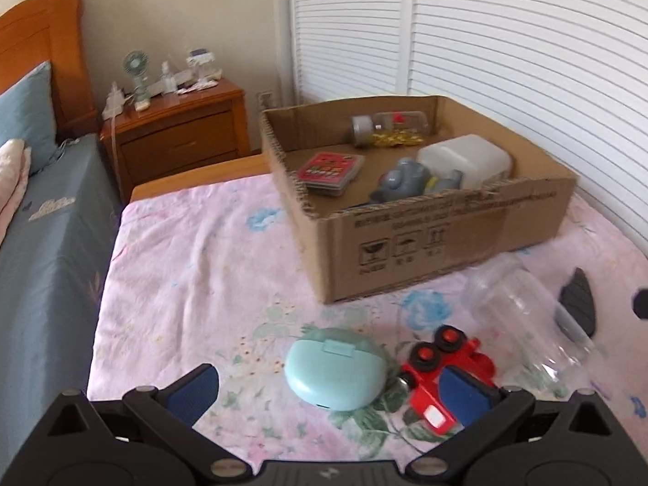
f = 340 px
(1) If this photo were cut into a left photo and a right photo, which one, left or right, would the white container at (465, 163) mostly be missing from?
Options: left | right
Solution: left
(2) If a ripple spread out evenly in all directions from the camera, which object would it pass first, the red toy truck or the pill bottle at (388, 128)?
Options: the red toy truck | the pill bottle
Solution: the red toy truck
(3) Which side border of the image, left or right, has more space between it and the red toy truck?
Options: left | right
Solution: left
